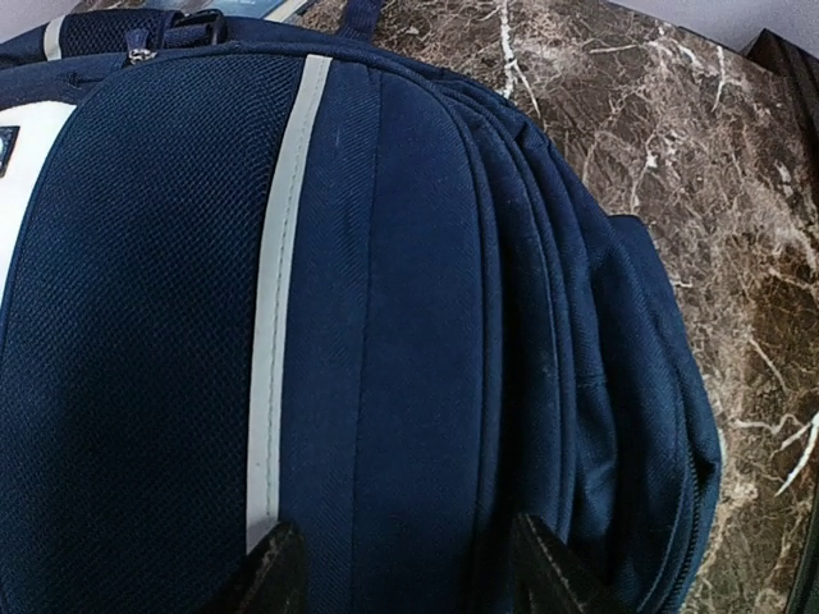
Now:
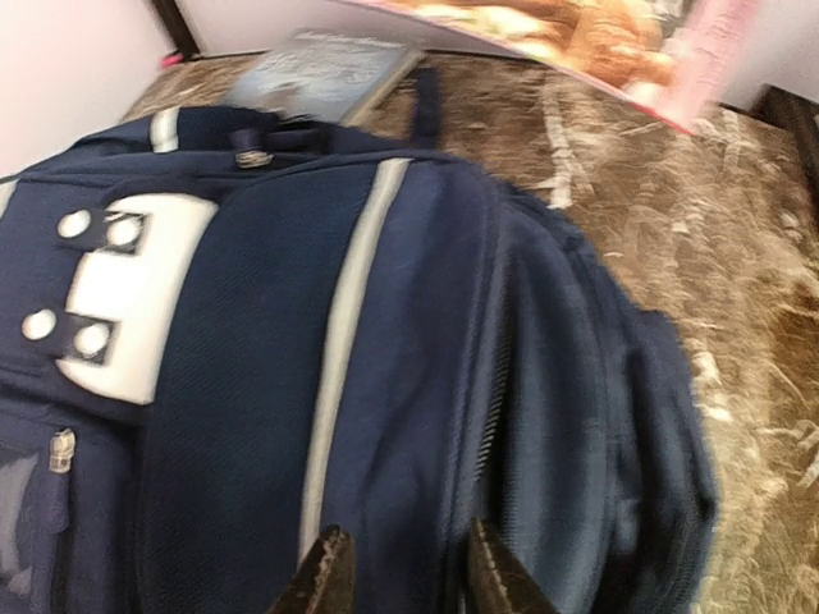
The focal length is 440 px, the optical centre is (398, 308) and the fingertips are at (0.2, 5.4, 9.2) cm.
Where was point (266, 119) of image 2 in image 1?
[167, 17]
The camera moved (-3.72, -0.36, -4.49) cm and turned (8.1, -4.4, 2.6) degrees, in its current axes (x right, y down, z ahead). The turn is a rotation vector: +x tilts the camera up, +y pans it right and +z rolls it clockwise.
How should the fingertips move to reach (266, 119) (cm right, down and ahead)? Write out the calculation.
Same point in image 1: (167, 17)
Lens distortion: too large to triangulate
Depth by eye ~ 25.1 cm
Right of the camera ~ -8.3 cm
Down from the camera ~ -11.9 cm
From the fingertips = (right, down, depth) - fingertips = (-8.3, -11.9, 25.1) - (0.2, 5.4, 9.2) = (-8.5, -17.3, 15.9) cm
Between the fingers? no
